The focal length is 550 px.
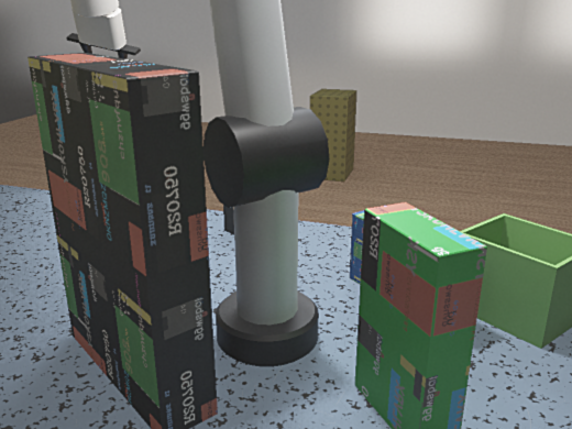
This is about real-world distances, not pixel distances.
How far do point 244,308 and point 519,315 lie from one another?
0.277 metres

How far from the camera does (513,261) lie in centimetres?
55.9

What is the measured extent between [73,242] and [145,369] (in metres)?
0.143

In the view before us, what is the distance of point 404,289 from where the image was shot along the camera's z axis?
1.328 ft

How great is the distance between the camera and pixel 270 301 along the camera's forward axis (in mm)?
522

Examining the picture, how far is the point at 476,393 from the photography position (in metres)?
0.496

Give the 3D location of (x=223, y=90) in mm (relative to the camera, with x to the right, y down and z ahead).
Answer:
(-54, -107, 478)

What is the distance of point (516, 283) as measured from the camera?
56.2 centimetres

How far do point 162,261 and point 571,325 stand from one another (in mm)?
444

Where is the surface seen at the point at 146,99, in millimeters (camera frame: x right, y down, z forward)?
(-88, -72, 344)

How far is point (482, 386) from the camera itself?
0.504 meters

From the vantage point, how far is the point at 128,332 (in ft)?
1.431

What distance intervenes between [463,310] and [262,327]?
0.205 m

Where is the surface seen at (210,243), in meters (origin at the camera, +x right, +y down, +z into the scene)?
(-0.109, 0.041, 0.791)

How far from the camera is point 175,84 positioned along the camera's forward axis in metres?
0.354

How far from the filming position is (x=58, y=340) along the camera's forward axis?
1.851ft
